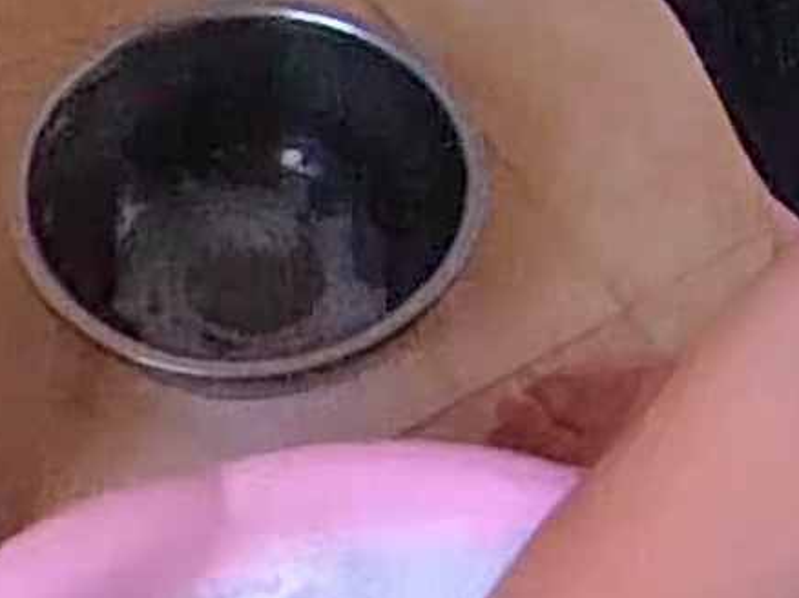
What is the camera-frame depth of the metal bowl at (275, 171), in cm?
66.1
